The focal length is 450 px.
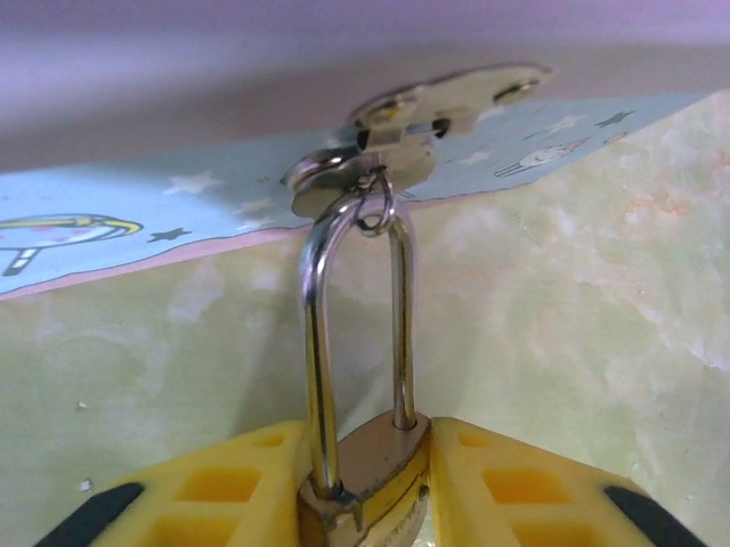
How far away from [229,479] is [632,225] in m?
0.146

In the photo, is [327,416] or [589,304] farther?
[589,304]

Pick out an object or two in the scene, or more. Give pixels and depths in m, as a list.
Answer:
- thin silvery shackle (403,342): 0.086 m
- little metal hasp (440,101): 0.046 m

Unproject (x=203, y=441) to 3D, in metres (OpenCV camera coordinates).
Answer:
(-0.032, 0.033, 0.088)

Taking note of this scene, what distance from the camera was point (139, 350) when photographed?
8.7 centimetres

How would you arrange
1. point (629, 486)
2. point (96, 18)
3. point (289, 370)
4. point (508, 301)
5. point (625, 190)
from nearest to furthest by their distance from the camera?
1. point (96, 18)
2. point (629, 486)
3. point (289, 370)
4. point (508, 301)
5. point (625, 190)

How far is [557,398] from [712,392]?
0.233ft

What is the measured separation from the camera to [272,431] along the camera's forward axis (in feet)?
0.269

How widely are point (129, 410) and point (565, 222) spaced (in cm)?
12.6

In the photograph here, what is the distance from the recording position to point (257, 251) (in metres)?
0.099

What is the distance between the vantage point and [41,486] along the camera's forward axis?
0.077m

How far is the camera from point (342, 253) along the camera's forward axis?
4.21 inches

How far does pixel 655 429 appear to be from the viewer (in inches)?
5.46

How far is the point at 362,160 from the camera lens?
0.057 metres

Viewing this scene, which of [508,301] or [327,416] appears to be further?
[508,301]

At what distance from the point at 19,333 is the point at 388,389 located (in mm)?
74

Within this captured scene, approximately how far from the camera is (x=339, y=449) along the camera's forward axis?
0.084 m

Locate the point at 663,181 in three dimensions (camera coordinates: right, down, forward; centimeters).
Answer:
(10.8, -3.3, 16.1)
